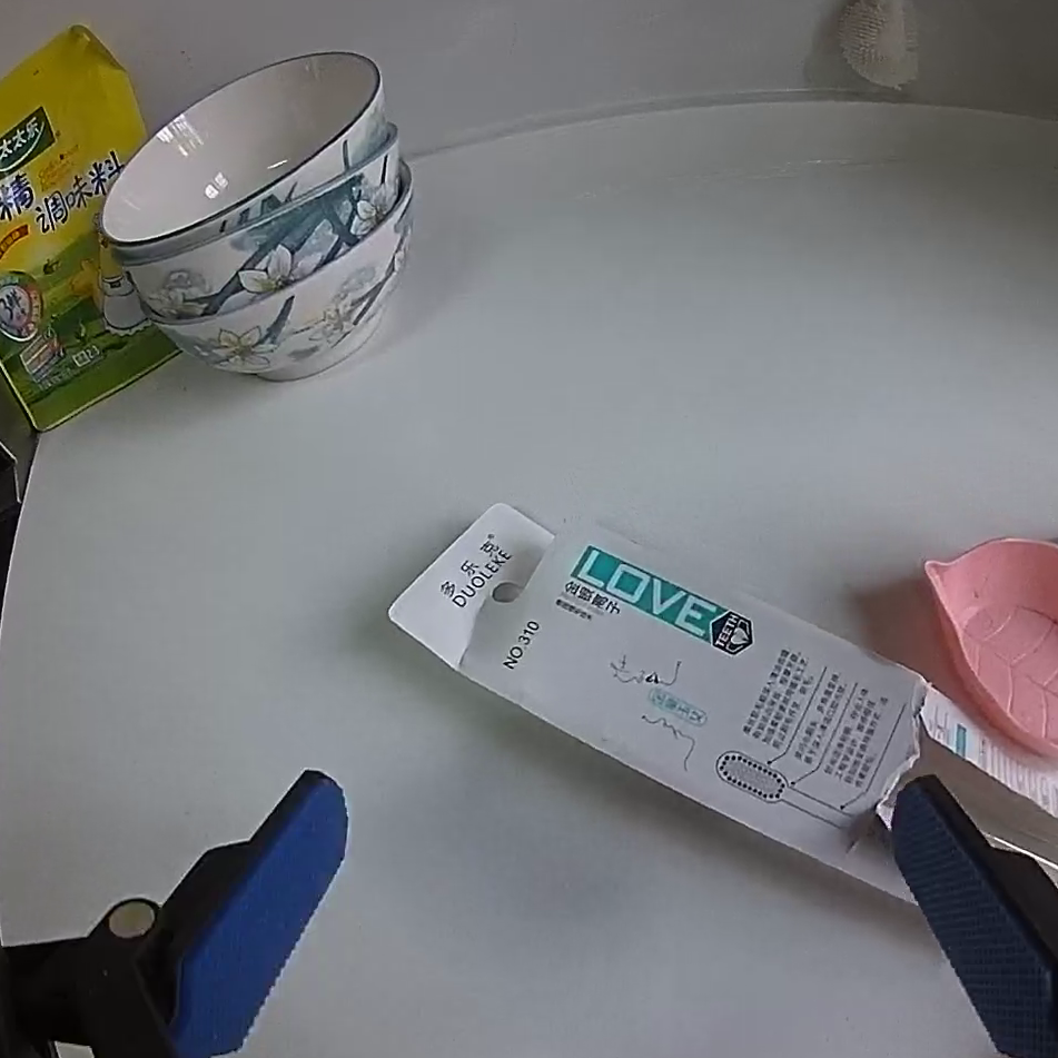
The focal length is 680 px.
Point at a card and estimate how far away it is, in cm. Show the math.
Pixel: (655, 689)
Edge pixels: (637, 772), (730, 588)
Apparent size = sqrt((730 - 637)^2 + (772 - 588)^2) = 206 px
Real size: about 5.2 cm
Depth = focal length * real size / apparent size = 680 * 5.2 / 206 = 17.2 cm
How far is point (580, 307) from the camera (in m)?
0.261
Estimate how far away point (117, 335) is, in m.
0.239
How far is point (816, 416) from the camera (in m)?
0.231
